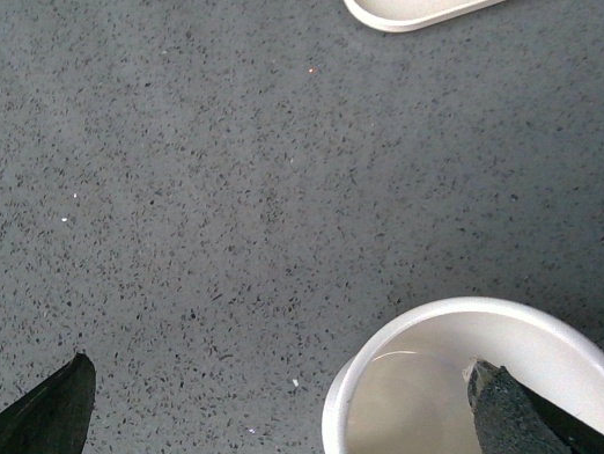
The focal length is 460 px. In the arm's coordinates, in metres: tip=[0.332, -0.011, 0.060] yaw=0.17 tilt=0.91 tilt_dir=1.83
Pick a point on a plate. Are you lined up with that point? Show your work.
Plate: at (421, 8)
Where the gripper would land if lowered vertically: (276, 423)
Offset right in the picture ≈ 0.094 m
Offset up in the picture ≈ 0.246 m
Picture right, in the arm's axes = (cos(yaw), sin(yaw)) = (cos(0.17), sin(0.17)) = (0.986, 0.169)
Picture up, in the arm's axes = (-sin(yaw), cos(yaw)) = (-0.169, 0.986)
Move = offset right * picture right + offset up * picture up = 0.094 * (0.986, 0.169) + 0.246 * (-0.169, 0.986) = (0.051, 0.258) m
New position = tip + move = (0.332, -0.011) + (0.051, 0.258) = (0.383, 0.247) m
Length of the move = sqrt(0.051^2 + 0.258^2) = 0.263 m
Lined up (within 0.02 m)? 0.263 >= 0.02, so no
